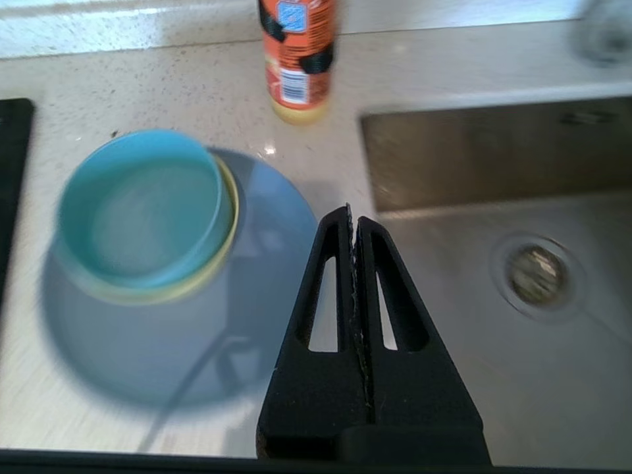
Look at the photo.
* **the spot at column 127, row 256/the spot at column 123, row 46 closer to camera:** spot at column 127, row 256
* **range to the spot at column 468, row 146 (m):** 0.479
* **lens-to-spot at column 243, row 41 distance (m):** 0.410
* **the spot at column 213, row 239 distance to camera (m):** 0.260
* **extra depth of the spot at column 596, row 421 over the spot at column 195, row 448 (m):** 0.229
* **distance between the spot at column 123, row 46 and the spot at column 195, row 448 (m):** 0.358
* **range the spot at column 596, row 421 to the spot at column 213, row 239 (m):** 0.497
